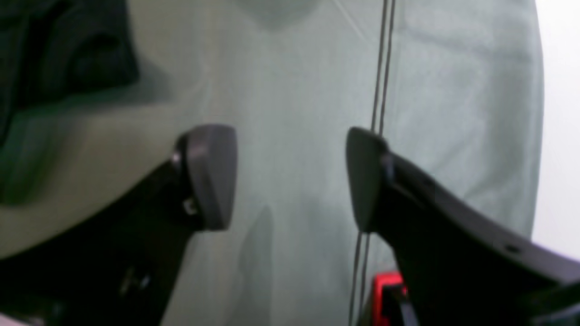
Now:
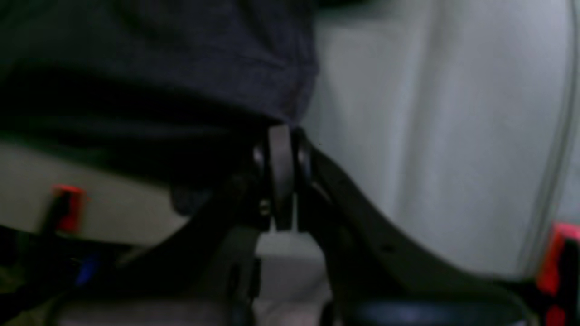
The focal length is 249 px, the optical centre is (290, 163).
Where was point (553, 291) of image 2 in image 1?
out of view
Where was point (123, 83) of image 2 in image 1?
out of view
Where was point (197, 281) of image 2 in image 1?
on the gripper
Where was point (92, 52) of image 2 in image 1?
out of view
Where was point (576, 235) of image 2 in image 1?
[390, 282]
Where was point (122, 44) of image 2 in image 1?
out of view
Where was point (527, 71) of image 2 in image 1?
[326, 140]
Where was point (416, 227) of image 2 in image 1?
[242, 312]
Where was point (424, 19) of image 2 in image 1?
[211, 103]
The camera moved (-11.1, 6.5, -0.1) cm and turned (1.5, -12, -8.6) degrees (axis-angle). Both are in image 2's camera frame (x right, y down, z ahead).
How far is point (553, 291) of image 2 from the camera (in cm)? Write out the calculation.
Same point in image 1: out of view, so can't triangulate
Depth ~ 19.0 cm
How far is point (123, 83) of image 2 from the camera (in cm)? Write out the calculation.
Same point in image 1: out of view, so can't triangulate
Depth ~ 16.1 cm
